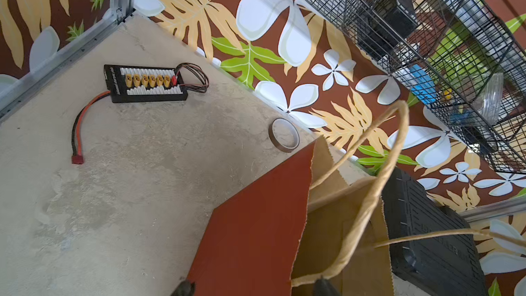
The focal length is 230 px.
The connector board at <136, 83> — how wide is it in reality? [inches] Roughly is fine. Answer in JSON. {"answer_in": 3}
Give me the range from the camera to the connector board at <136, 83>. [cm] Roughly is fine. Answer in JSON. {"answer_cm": 43}
